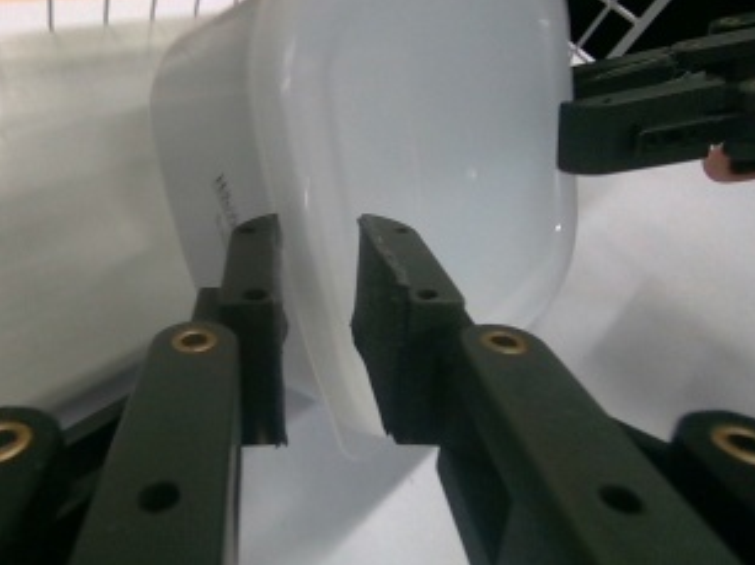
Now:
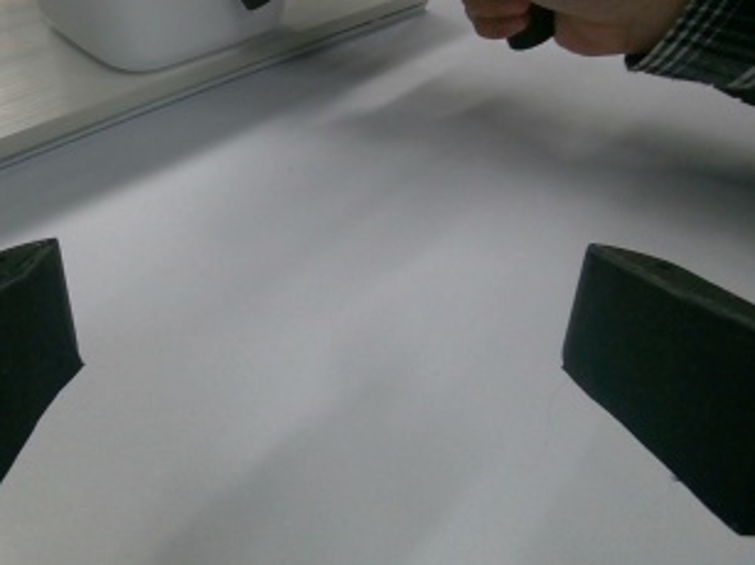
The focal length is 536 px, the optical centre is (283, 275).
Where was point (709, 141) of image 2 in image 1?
out of view
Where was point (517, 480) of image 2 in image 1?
out of view
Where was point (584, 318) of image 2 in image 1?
on the gripper
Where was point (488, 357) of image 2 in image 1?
out of view
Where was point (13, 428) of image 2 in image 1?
on the gripper
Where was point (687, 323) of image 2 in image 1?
on the gripper
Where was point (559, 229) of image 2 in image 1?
out of view
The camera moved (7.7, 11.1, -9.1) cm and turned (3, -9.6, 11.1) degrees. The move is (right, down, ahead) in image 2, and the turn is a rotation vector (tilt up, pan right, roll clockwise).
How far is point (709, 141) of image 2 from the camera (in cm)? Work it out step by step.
In image 1: out of view, so can't triangulate
Depth by eye ≈ 28.7 cm
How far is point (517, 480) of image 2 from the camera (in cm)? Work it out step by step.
In image 1: out of view, so can't triangulate
Depth by eye ≈ 15.6 cm
